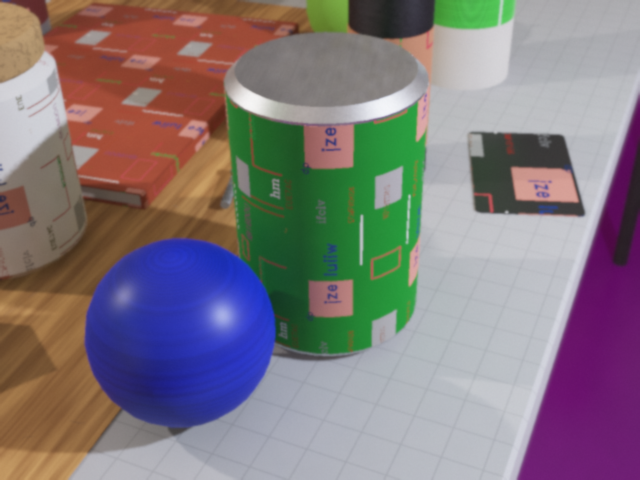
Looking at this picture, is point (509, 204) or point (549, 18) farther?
point (549, 18)

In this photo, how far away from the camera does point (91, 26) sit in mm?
623

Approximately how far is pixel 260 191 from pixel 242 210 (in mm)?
19

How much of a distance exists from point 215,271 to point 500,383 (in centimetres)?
12.2

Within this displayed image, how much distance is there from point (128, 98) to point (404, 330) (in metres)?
0.255

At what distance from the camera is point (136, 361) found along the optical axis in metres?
0.277

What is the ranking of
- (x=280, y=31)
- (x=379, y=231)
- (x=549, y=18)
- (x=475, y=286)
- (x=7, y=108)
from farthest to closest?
(x=549, y=18) > (x=280, y=31) > (x=475, y=286) > (x=7, y=108) > (x=379, y=231)

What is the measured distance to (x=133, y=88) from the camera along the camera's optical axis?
535 millimetres

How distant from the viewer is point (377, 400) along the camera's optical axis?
326 mm

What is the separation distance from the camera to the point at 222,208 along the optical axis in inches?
17.21

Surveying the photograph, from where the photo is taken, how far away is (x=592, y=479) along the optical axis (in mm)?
1272

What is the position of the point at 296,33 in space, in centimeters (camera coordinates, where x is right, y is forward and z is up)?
(-1.7, 62.1, 14.8)

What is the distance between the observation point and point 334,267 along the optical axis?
12.45 inches

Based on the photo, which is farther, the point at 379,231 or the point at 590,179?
the point at 590,179

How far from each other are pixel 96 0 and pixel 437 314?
0.459 metres

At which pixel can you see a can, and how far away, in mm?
(330, 185), 296 mm

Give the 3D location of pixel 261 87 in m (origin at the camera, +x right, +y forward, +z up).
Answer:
(-0.020, 0.297, 0.052)

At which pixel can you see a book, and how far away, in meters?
[146, 91], 0.531 meters

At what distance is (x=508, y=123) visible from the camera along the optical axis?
510mm
